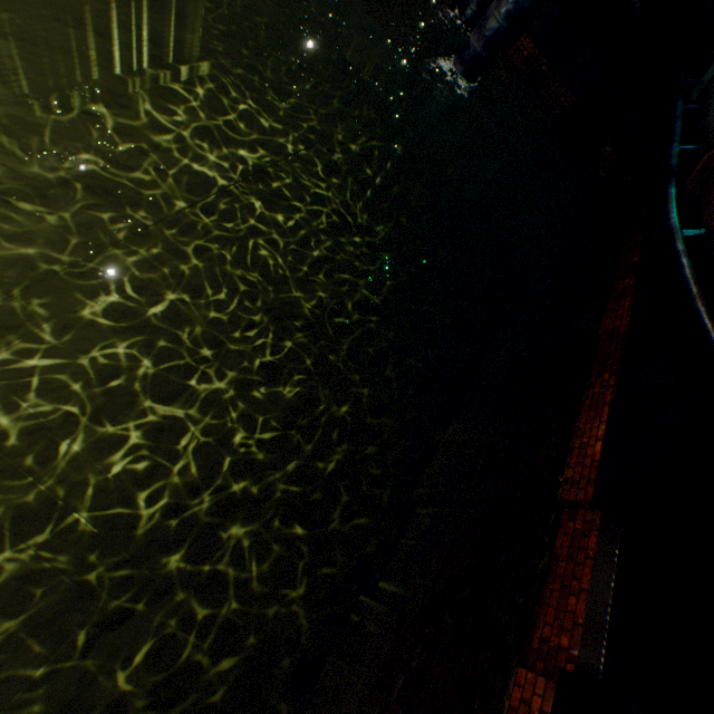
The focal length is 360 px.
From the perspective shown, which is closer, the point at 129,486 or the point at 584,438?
the point at 584,438

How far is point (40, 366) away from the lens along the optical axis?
18.9 ft

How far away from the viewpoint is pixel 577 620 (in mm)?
3496

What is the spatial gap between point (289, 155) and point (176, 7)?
3448mm

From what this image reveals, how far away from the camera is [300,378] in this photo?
307 inches

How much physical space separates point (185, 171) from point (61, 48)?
246cm

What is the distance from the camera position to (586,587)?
12.0 feet

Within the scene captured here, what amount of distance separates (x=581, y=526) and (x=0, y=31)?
10.3 metres

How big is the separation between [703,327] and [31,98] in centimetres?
973

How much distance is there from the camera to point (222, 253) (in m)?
7.79

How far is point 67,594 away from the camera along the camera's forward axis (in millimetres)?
5023

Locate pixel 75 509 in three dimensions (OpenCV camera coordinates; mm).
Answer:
(-4167, 2253, 5281)

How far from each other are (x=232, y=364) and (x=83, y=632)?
452 centimetres

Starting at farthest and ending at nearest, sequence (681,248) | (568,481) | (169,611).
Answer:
(169,611), (568,481), (681,248)

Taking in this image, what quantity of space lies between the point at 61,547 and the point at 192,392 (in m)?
2.85

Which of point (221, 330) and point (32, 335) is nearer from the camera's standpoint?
point (32, 335)

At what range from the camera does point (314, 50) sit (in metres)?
10.8

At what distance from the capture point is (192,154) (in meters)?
7.98

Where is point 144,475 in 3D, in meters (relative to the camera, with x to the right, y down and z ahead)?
(-3.53, 1.97, 5.93)

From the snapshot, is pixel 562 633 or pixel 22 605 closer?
pixel 562 633

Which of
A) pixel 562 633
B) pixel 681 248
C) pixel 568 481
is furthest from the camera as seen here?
pixel 568 481

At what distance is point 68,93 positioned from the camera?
632 centimetres

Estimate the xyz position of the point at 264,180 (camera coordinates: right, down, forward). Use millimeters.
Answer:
(-2324, -4466, 9016)
